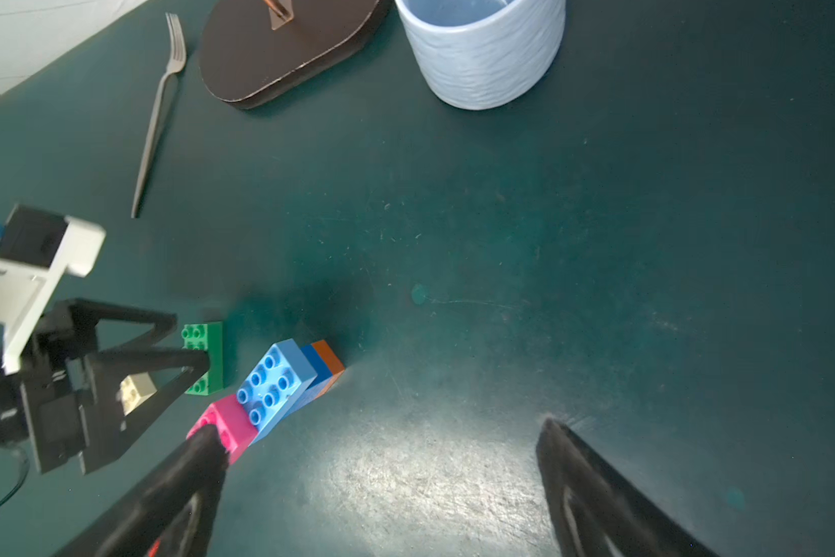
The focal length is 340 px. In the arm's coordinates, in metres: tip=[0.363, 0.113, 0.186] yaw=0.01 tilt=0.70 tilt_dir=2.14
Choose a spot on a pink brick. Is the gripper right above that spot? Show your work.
Pink brick: at (225, 413)
Spot straight below the gripper: (468, 352)
Gap right in the image: about -0.148 m
Gap up in the image: about -0.037 m
Image right, in the arm's axes = (cos(yaw), sin(yaw)) = (cos(0.01), sin(0.01)) = (1.000, 0.010)
Image up, in the arm's axes = (-sin(yaw), cos(yaw)) = (-0.010, 1.000)
Move = gap right * image right + gap up * image up = -0.148 * (1.000, 0.010) + (-0.037) * (-0.010, 1.000) = (-0.148, -0.038) m
Target = tip + move = (0.363, 0.113) + (-0.148, -0.038) = (0.215, 0.075) m
Length of the move = sqrt((-0.148)^2 + (-0.038)^2) = 0.153 m
Lined up (within 0.02 m)? 0.153 >= 0.02, so no
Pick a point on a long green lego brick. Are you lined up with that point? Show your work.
Long green lego brick: at (201, 335)
Spot straight below the gripper: (468, 352)
Gap right in the image: about -0.256 m
Gap up in the image: about 0.000 m
Image right, in the arm's axes = (cos(yaw), sin(yaw)) = (cos(0.01), sin(0.01)) = (1.000, 0.010)
Image up, in the arm's axes = (-sin(yaw), cos(yaw)) = (-0.010, 1.000)
Move = gap right * image right + gap up * image up = -0.256 * (1.000, 0.010) + 0.000 * (-0.010, 1.000) = (-0.256, -0.003) m
Target = tip + move = (0.363, 0.113) + (-0.256, -0.003) = (0.107, 0.110) m
Length of the move = sqrt((-0.256)^2 + (-0.003)^2) = 0.256 m
Lined up (within 0.02 m)? 0.256 >= 0.02, so no
